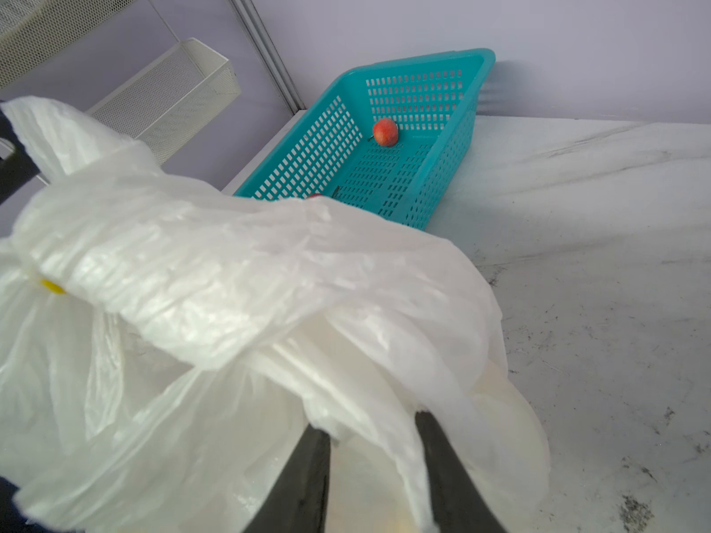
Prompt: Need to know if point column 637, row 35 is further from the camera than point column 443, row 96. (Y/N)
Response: N

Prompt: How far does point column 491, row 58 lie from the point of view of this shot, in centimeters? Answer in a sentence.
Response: It's roughly 34.5 centimeters from the lens.

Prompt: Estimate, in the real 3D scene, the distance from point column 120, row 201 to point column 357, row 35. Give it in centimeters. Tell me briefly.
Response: About 58.6 centimeters apart.

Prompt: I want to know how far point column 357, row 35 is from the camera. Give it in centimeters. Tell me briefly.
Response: 52.7 centimeters.

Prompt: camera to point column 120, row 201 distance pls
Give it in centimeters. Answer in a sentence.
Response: I'd say 8.0 centimeters.

